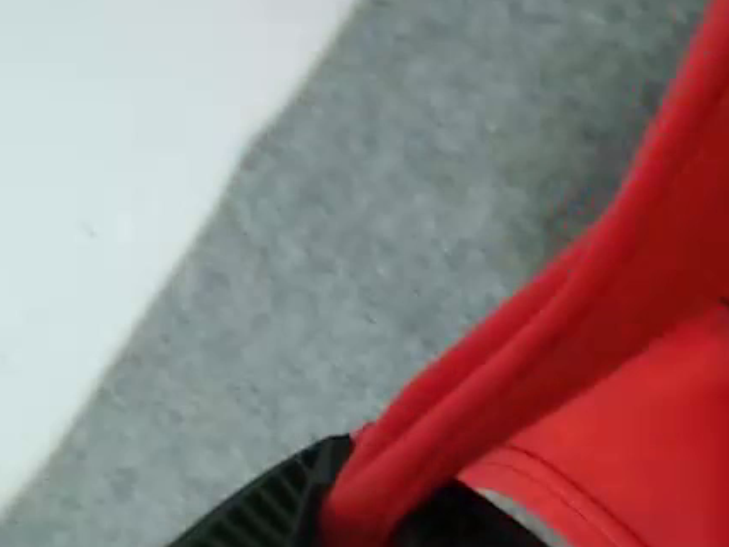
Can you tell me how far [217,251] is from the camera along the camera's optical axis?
1.274ft

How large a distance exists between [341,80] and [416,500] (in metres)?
0.265

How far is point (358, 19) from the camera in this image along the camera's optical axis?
1.147 ft

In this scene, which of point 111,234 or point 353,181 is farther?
point 111,234

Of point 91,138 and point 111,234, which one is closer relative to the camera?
point 91,138

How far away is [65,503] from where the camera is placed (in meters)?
0.441

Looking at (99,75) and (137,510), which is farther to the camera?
(137,510)

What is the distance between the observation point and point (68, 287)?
1.291ft

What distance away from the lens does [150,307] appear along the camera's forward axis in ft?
1.368

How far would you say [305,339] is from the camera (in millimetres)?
343

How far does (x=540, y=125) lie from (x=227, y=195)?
0.170 m

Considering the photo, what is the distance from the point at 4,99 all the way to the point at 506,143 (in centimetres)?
19.6

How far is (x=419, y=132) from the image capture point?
32.0 cm

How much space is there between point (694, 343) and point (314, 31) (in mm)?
222

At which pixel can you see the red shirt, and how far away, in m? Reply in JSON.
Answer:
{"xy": [677, 358], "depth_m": 0.223}

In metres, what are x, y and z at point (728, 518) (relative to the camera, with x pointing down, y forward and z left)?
(0.072, 0.219, -0.107)

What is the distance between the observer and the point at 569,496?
0.237 metres

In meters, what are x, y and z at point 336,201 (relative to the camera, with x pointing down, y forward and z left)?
(-0.031, 0.343, 0.012)
